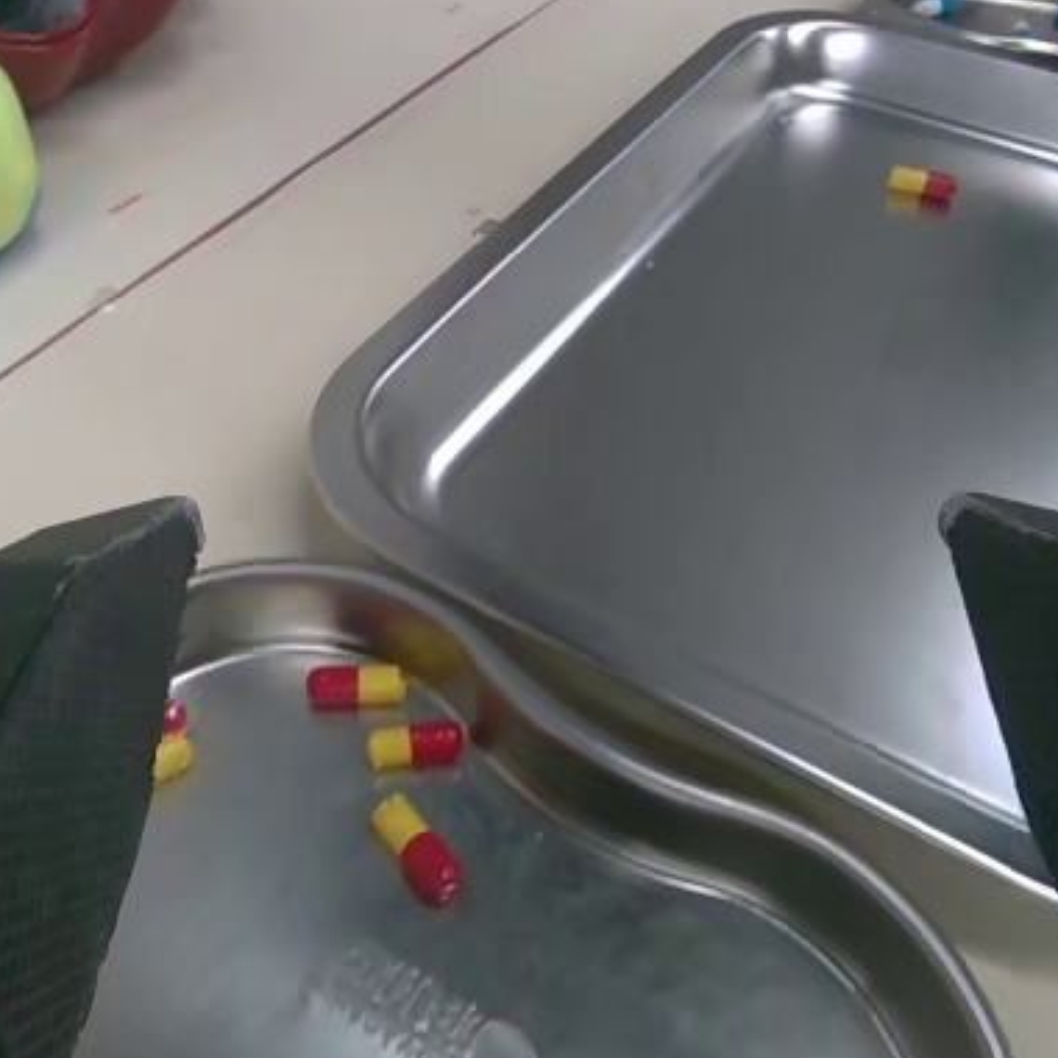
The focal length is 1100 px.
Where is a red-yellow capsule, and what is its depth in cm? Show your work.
Pixel: (430, 864)
Edges: (382, 805), (453, 898)
Apparent span = √((453 - 382)² + (898 - 805)²) = 117 px
Actual span ≈ 2.0 cm
Depth = focal length · actual span / apparent span = 1100 · 2.0 / 117 = 18.8 cm
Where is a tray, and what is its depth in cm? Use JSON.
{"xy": [672, 430], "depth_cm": 27.5}
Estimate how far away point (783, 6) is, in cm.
45.2
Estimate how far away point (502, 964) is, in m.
0.180
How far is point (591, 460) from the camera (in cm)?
26.7
